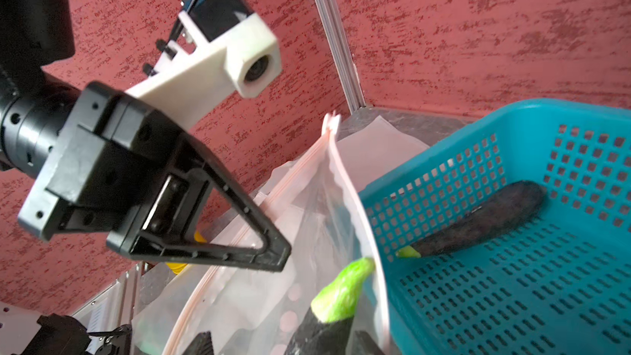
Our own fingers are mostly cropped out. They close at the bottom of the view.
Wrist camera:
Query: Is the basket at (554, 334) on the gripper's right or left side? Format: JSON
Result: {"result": "right"}
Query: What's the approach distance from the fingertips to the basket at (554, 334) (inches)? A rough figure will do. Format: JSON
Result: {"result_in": 3}
